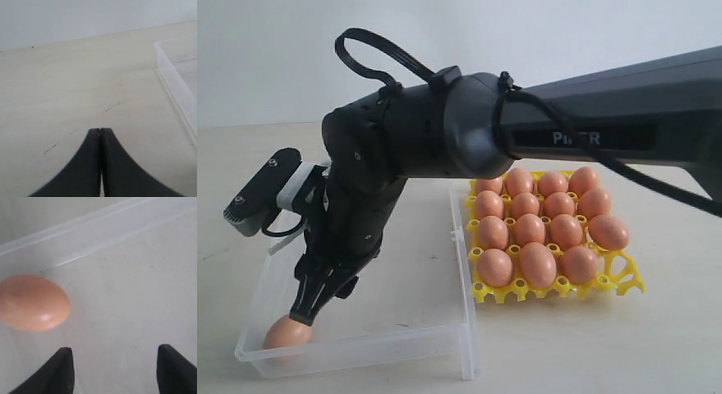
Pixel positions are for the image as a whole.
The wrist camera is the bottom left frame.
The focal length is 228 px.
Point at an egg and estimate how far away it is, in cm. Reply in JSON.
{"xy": [30, 302], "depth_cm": 15.7}
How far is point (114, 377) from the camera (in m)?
0.209
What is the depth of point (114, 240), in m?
0.217
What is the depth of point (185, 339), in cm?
21.8
